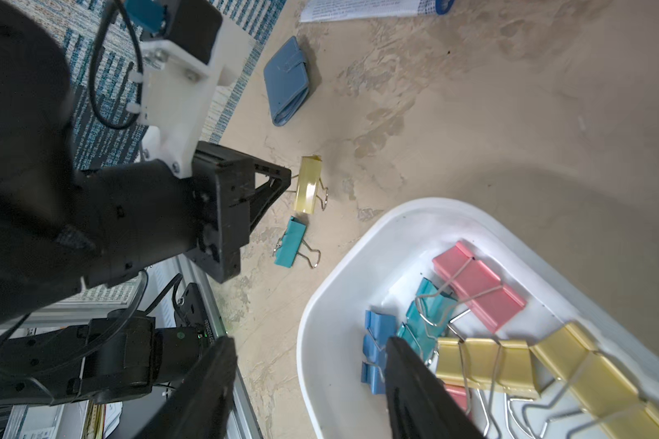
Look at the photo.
If the goal is alignment with the pink clip at pixel (499, 304), is the correct sideways move for the gripper right or left?

Right.

Which way across the photo must the pink clip at pixel (499, 304) be dragged so that it reaches the teal binder clip at pixel (290, 241)? Answer right or left.

Left.

compared to the teal binder clip at pixel (290, 241), is the pink clip at pixel (499, 304) closer to or farther from the camera?

Closer.

